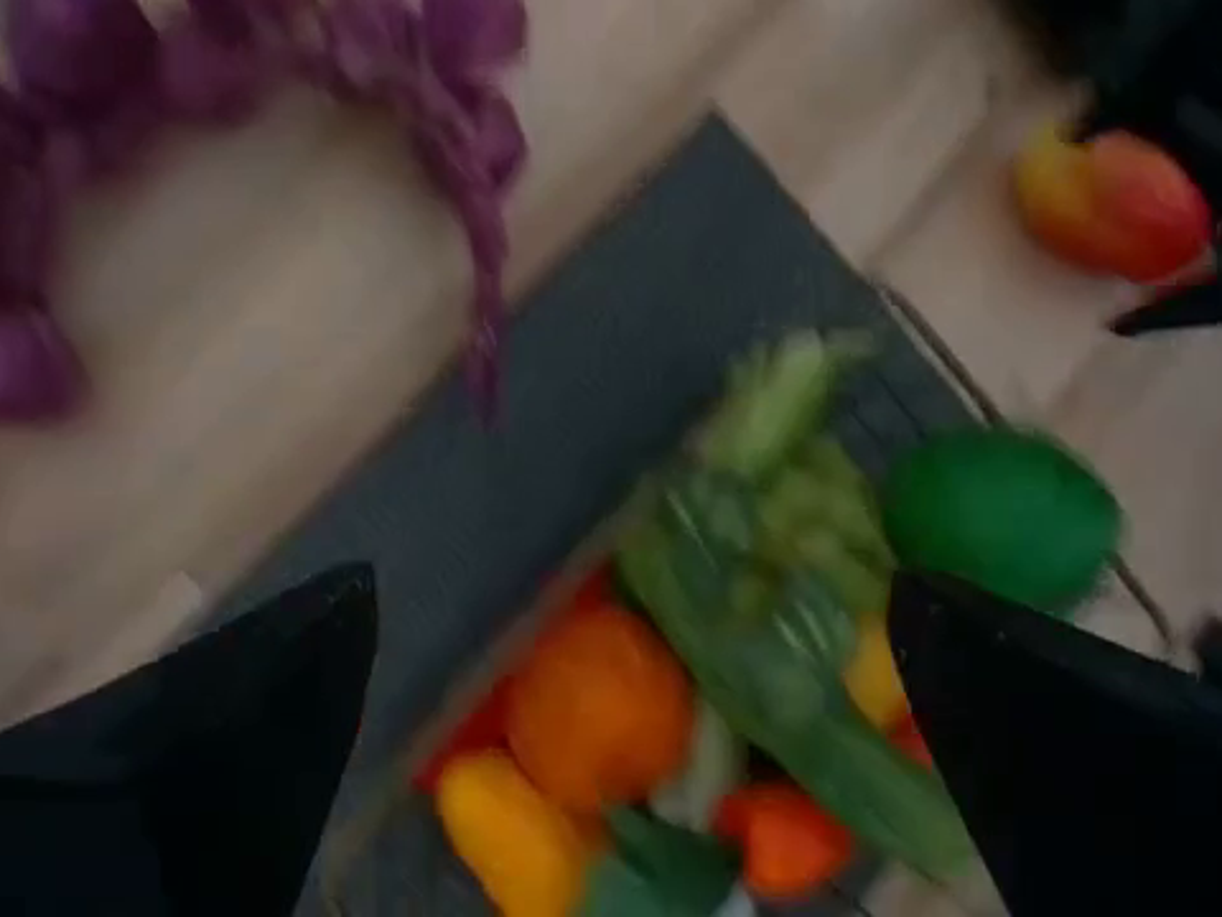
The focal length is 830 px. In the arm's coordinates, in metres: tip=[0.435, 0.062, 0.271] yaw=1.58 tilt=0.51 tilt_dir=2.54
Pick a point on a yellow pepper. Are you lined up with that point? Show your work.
Yellow pepper: at (523, 849)
Going straight down, the gripper lands at: (411, 547)
Error right in the picture ≈ 0.034 m
Error up in the picture ≈ -0.112 m
Picture right, in the arm's axes = (cos(yaw), sin(yaw)) = (cos(1.58), sin(1.58)) = (-0.009, 1.000)
Picture up, in the arm's axes = (-sin(yaw), cos(yaw)) = (-1.000, -0.009)
Move = error right * picture right + error up * picture up = 0.034 * (-0.009, 1.000) + (-0.112) * (-1.000, -0.009) = (0.112, 0.035) m
Goal = tip + move = (0.435, 0.062) + (0.112, 0.035) = (0.547, 0.097) m
Distance to move = sqrt(0.112^2 + 0.035^2) = 0.117 m
Lined up (within 0.02 m)? 0.117 >= 0.02, so no
